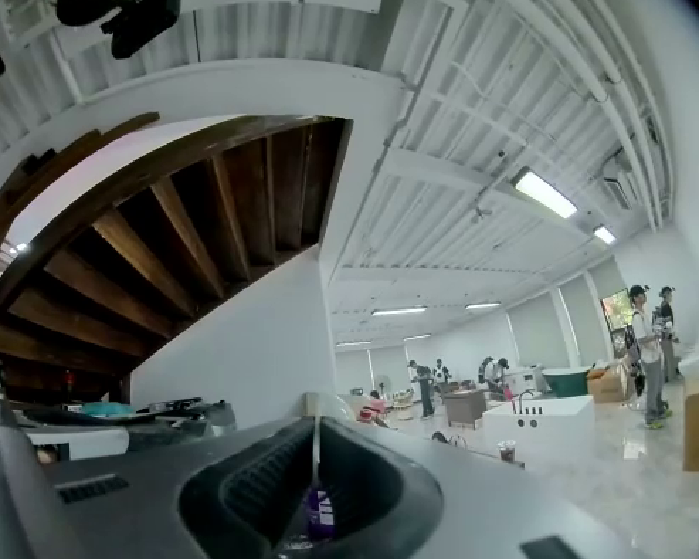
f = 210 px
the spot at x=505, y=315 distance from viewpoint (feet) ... 15.4
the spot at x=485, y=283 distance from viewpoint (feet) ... 13.3
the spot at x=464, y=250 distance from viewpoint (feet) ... 9.7
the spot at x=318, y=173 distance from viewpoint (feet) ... 4.8
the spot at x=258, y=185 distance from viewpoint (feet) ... 3.6
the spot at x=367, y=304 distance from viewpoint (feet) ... 13.5
